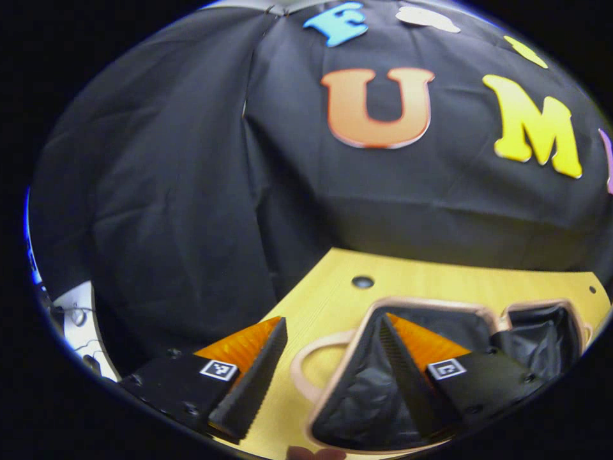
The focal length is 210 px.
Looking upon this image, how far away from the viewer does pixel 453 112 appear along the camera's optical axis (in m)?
0.30

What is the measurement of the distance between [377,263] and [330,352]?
0.29 metres

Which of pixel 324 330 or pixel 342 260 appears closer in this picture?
pixel 324 330

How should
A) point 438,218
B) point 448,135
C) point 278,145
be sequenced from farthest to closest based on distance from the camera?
1. point 278,145
2. point 438,218
3. point 448,135

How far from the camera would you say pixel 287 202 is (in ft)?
1.99

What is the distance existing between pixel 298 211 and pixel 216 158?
0.32 metres

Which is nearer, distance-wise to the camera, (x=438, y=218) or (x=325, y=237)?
(x=438, y=218)

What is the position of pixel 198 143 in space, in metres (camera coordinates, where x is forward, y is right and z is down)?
(0.481, -0.328, -0.280)

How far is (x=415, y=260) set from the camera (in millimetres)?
483

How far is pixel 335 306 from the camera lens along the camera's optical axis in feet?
1.06

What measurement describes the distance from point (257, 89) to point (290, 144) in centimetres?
28.7

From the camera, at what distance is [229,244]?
0.59 meters

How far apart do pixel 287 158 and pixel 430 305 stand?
0.54 m

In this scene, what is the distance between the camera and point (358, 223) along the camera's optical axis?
524 millimetres

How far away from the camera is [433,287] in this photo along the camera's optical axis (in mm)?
349

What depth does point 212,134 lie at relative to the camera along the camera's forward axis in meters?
0.50

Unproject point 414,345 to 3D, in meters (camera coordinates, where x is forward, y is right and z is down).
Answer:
(0.084, 0.057, 0.075)

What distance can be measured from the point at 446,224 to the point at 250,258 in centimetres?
58.3

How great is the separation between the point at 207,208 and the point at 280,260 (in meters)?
0.31

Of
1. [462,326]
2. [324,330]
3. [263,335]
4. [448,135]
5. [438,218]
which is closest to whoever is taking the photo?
[263,335]

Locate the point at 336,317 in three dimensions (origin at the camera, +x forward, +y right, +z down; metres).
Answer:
(0.298, 0.045, 0.161)

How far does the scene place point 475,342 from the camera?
0.506 ft

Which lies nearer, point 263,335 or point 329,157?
point 263,335
